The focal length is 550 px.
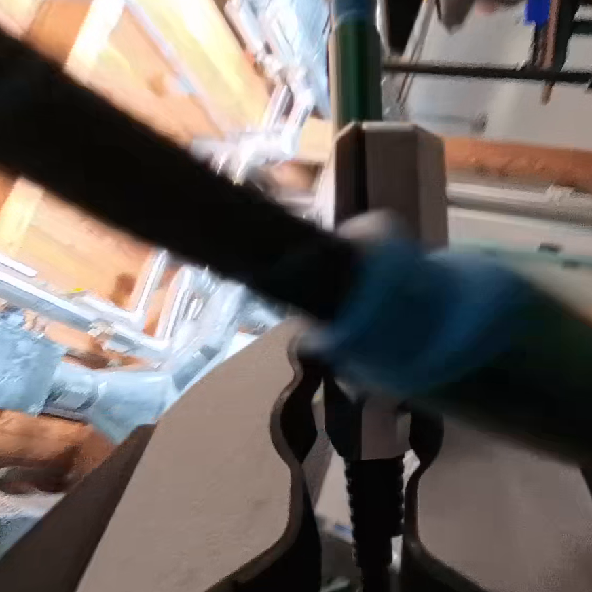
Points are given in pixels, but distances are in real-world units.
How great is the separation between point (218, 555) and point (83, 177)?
4.8 centimetres

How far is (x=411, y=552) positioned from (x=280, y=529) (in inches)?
0.71

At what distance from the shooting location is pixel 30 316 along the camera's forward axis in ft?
8.845

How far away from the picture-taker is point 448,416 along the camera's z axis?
0.064m

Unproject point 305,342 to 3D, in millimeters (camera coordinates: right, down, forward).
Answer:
(3, 11, 114)

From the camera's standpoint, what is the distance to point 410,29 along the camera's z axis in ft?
0.625

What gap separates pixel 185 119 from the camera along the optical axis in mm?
3766

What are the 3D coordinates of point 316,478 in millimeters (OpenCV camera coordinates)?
(26, 207, 587)

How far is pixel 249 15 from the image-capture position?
317.0 centimetres

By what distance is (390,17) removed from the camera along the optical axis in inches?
7.46

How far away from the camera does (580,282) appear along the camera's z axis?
161.33 inches

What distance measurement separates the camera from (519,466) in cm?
7.8

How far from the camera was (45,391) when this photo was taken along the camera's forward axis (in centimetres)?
238.2

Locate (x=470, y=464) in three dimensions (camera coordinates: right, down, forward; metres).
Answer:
(0.028, 0.027, 0.080)
